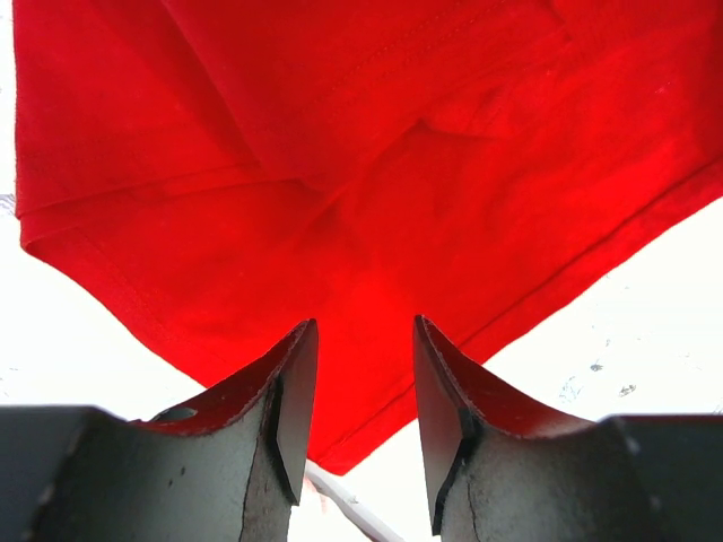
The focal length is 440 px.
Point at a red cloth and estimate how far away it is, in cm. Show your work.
Pixel: (246, 168)
Edges: (23, 236), (655, 236)
Apparent size = 655 - 23 = 632 px
Actual size ≈ 26.5 cm
Distance from the camera = focal length × actual size / apparent size = 440 × 26.5 / 632 = 18.4 cm
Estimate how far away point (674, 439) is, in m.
0.032
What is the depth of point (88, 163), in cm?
17.4
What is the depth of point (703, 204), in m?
0.177
